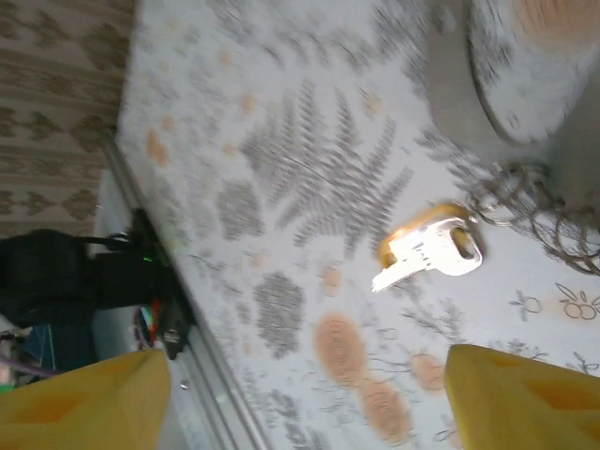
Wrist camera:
<question>Camera distance of point x=151, y=249? Round it.</question>
<answer>Approximately 17 in</answer>
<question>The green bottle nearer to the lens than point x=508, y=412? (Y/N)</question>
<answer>No green bottle in view, so I can't say.</answer>
<question>What's the z-distance of point x=412, y=14 from the camera? Round it.</question>
<answer>Approximately 7 in</answer>
<question>From the camera, how far is the key? Round it.</question>
<answer>Approximately 7 in</answer>
